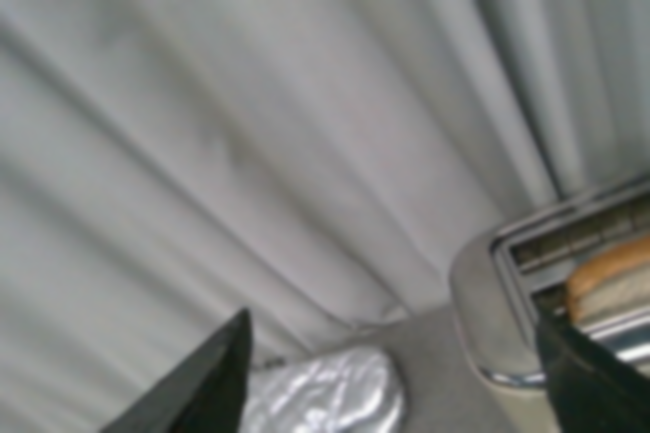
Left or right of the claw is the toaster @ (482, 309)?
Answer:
right
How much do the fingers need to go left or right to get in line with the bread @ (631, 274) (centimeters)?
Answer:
right 16.8 centimeters
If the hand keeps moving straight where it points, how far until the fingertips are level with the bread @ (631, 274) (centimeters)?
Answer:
14.3 centimeters
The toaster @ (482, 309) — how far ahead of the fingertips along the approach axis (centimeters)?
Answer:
17.6 centimeters
